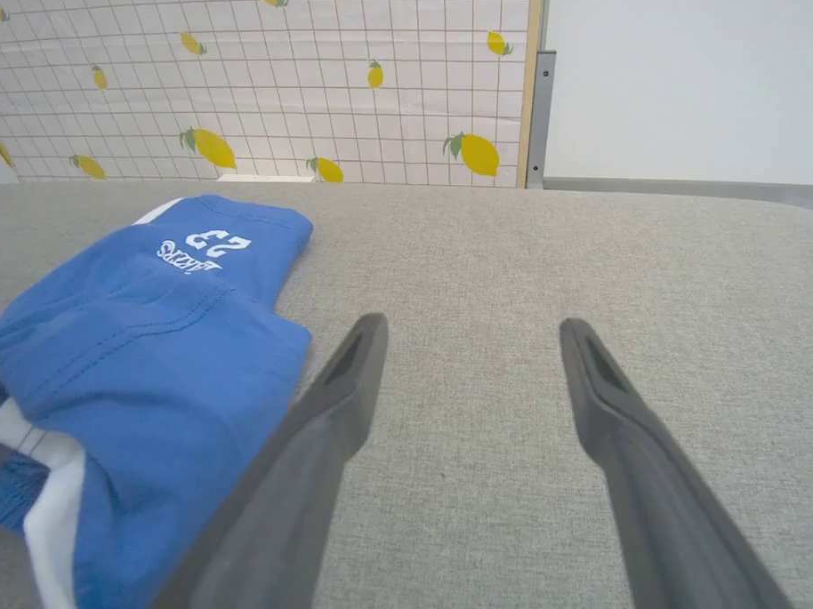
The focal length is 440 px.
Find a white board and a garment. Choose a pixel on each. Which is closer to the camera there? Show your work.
White board: pixel (784, 76), depth ≈ 93.8 cm
Garment: pixel (127, 376), depth ≈ 16.1 cm
Depths: 16.1 < 93.8
Closer to the camera: garment
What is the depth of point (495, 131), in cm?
89.0
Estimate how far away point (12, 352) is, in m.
0.151
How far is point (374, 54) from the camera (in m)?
0.818
